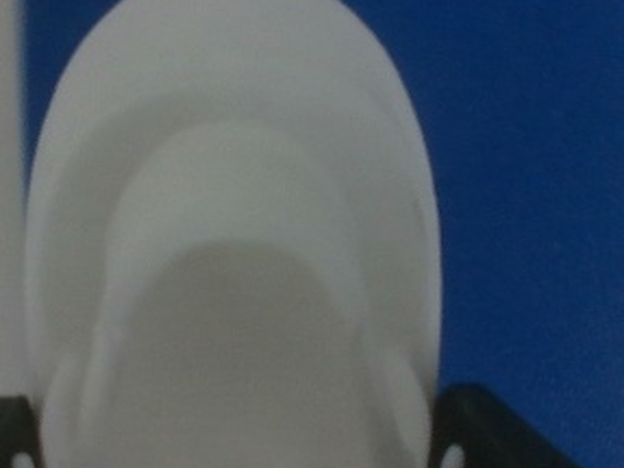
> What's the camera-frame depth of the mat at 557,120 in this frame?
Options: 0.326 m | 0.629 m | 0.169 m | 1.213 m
0.169 m
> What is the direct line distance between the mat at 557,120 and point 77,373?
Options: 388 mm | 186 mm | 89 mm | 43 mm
89 mm
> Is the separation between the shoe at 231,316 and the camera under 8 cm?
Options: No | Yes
No
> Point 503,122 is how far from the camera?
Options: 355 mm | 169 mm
169 mm
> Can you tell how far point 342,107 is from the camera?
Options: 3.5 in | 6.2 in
6.2 in
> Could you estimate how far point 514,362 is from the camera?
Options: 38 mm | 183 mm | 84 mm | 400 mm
183 mm
